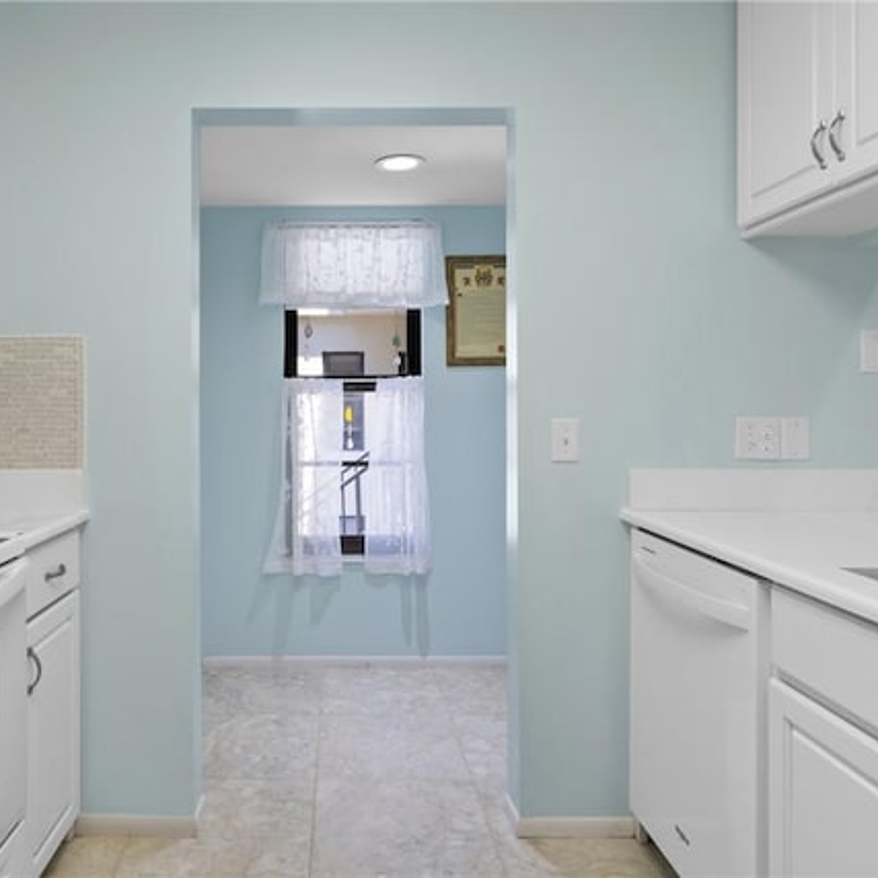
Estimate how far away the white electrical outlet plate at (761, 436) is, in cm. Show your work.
Edges: (735, 438), (781, 438)
True size ≈ 12.4 cm
Size in pixels = 781 − 735 = 46 px
Focal length ≈ 830 px
Distance = focal length × true size / size in pixels = 830 × 12.4 / 46 = 223.7 cm
